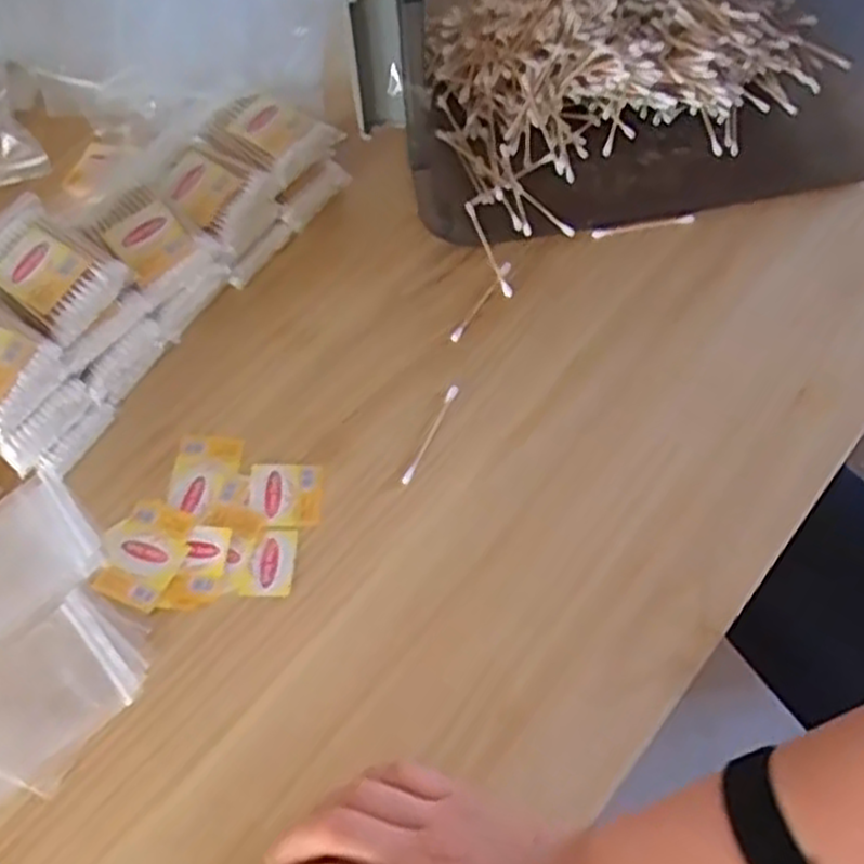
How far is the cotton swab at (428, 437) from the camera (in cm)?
51.8
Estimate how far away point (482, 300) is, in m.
0.552
